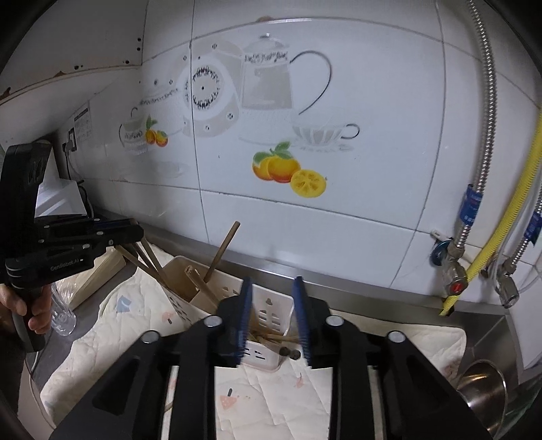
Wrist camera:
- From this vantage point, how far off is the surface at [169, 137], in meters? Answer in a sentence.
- From the lens, the surface at [169, 137] is about 0.295 m away.
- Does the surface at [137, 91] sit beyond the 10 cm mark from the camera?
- yep
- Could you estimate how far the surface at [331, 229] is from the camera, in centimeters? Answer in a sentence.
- The estimated depth of the surface at [331, 229] from the camera is 27.7 cm.
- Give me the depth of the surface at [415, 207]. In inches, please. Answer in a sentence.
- In this image, the depth of the surface at [415, 207] is roughly 8.4 in.
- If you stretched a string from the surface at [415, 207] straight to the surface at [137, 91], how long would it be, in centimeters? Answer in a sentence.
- The actual distance between the surface at [415, 207] and the surface at [137, 91] is close to 48.8 cm.
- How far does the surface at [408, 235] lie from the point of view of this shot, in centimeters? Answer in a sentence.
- From the viewpoint of this photo, the surface at [408, 235] is 23.6 cm away.
